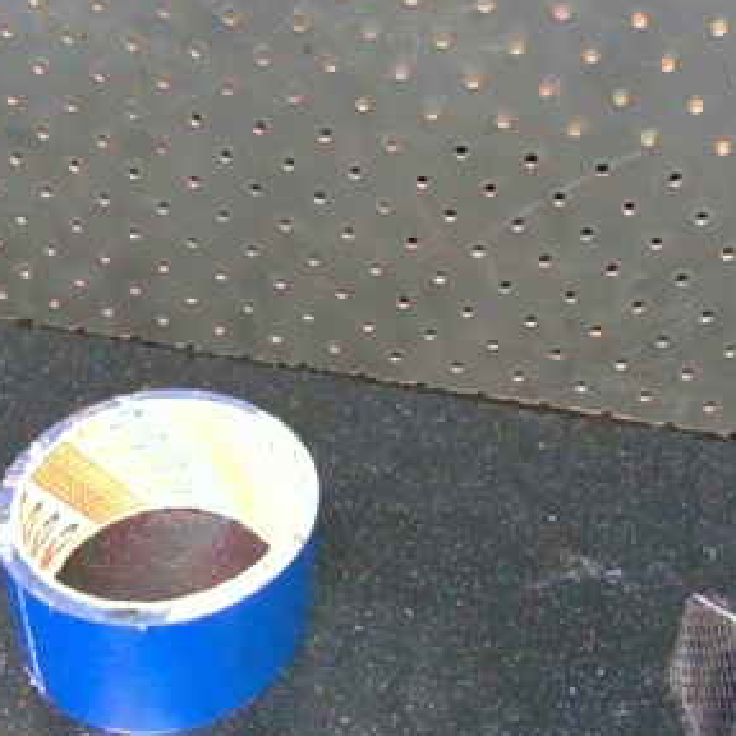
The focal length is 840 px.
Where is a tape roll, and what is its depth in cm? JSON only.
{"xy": [154, 512], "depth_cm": 28.9}
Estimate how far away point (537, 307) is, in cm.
32.8
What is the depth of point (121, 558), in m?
0.27
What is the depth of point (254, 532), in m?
0.28
